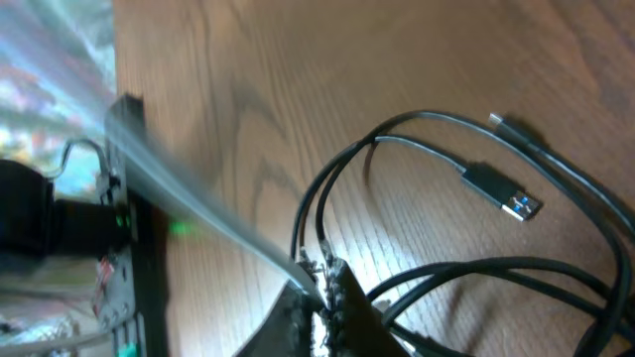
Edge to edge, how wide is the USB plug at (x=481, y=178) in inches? Around 0.7 in, I'd say.
